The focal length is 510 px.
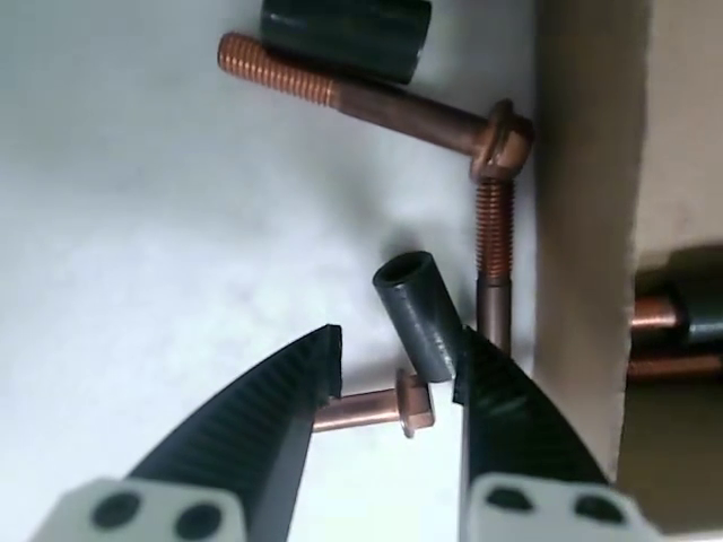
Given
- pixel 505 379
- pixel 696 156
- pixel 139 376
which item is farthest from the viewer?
pixel 139 376

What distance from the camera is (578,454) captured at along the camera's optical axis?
0.290 feet

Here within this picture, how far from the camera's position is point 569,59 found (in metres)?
0.113

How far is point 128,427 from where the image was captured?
0.545 feet

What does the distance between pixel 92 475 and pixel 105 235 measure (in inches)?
3.51

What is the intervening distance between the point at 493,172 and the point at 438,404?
81 mm

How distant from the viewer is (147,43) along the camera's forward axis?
121 millimetres

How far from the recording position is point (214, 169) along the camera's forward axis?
5.26 inches

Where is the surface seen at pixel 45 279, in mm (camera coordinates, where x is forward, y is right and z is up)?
(144, -92, -2)

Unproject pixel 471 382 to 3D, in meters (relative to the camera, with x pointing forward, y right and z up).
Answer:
(0.108, 0.021, -0.024)

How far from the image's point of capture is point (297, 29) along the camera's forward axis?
4.26 inches

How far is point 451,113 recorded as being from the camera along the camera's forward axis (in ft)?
0.400

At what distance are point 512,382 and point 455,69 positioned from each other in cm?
7.6

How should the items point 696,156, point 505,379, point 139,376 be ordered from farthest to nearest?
1. point 139,376
2. point 696,156
3. point 505,379

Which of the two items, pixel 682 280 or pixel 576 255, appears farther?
pixel 682 280

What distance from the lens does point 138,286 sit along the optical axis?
14.6cm

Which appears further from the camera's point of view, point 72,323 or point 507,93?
point 72,323

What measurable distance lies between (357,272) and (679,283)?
0.091 m

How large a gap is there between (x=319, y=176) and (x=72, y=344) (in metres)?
0.090

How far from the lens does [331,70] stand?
0.118 meters

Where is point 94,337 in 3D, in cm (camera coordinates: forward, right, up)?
(15.2, -8.3, -2.0)

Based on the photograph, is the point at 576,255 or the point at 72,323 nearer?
the point at 576,255
